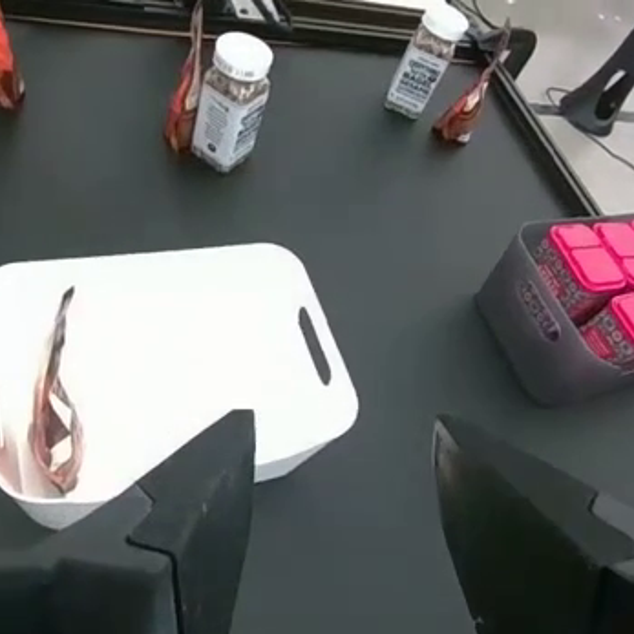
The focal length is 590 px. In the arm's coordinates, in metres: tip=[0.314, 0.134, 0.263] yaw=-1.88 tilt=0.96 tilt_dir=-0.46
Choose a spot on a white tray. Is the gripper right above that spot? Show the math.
White tray: pixel (187, 349)
Going straight down, the gripper lands at: (210, 625)
Gap right in the image ≈ -0.031 m
Gap up in the image ≈ 0.160 m
Image right, in the arm's axes = (cos(yaw), sin(yaw)) = (cos(-1.88), sin(-1.88)) = (-0.304, -0.953)
Image up, in the arm's axes = (-sin(yaw), cos(yaw)) = (0.953, -0.304)
Move = gap right × image right + gap up × image up = -0.031 × (-0.304, -0.953) + 0.160 × (0.953, -0.304) = (0.162, -0.019) m
New position = tip + move = (0.314, 0.134) + (0.162, -0.019) = (0.476, 0.115) m
Length of the move = √(0.162² + (-0.019)²) = 0.163 m
Lined up (within 0.02 m)? 0.163 ≥ 0.02, so no
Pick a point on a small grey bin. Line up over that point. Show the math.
Small grey bin: pixel (565, 375)
Going straight down, the gripper lands at: (210, 625)
Gap right in the image ≈ 0.255 m
Gap up in the image ≈ 0.177 m
Image right, in the arm's axes = (cos(yaw), sin(yaw)) = (cos(-1.88), sin(-1.88)) = (-0.304, -0.953)
Image up, in the arm's axes = (-sin(yaw), cos(yaw)) = (0.953, -0.304)
Move = gap right × image right + gap up × image up = 0.255 × (-0.304, -0.953) + 0.177 × (0.953, -0.304) = (0.091, -0.297) m
New position = tip + move = (0.314, 0.134) + (0.091, -0.297) = (0.405, -0.163) m
Length of the move = √(0.091² + (-0.297)²) = 0.311 m
Already lined up (within 0.02 m)? 0.311 ≥ 0.02, so no
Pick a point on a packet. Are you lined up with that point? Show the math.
Packet: pixel (183, 103)
Going straight down, the gripper lands at: (210, 625)
Gap right in the image ≈ -0.060 m
Gap up in the image ≈ 0.381 m
Image right, in the arm's axes = (cos(yaw), sin(yaw)) = (cos(-1.88), sin(-1.88)) = (-0.304, -0.953)
Image up, in the arm's axes = (-sin(yaw), cos(yaw)) = (0.953, -0.304)
Move = gap right × image right + gap up × image up = -0.060 × (-0.304, -0.953) + 0.381 × (0.953, -0.304) = (0.381, -0.059) m
New position = tip + move = (0.314, 0.134) + (0.381, -0.059) = (0.695, 0.075) m
Length of the move = √(0.381² + (-0.059)²) = 0.386 m
Lined up (within 0.02 m)? 0.386 ≥ 0.02, so no
